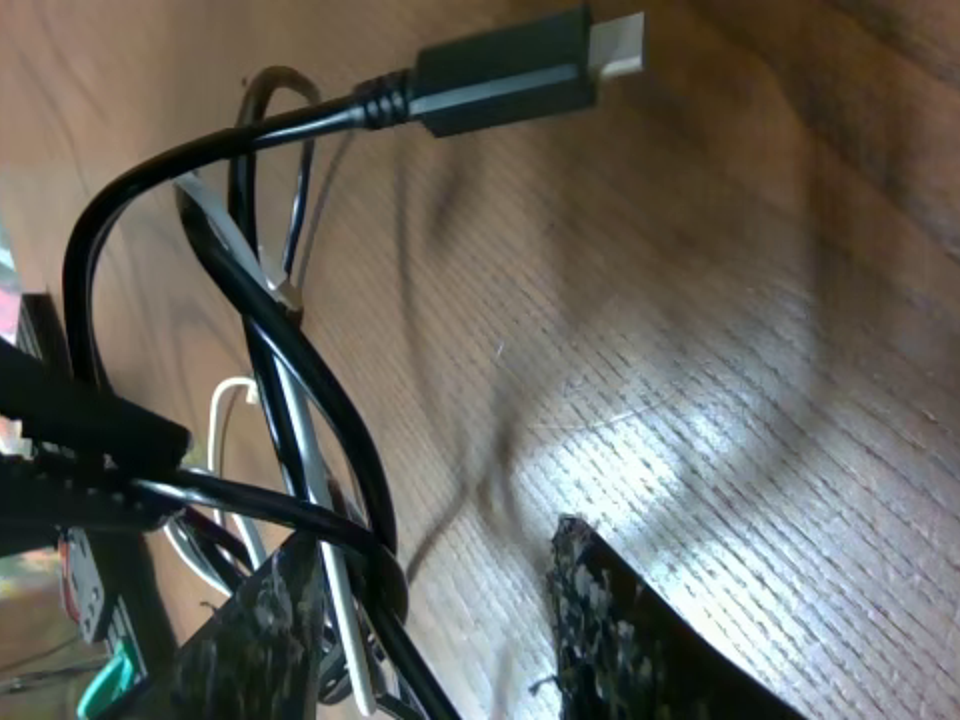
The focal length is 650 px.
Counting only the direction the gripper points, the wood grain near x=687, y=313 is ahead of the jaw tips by 6.4 centimetres.
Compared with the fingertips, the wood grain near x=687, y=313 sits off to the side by 5.9 centimetres right.
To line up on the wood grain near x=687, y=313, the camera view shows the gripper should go up.
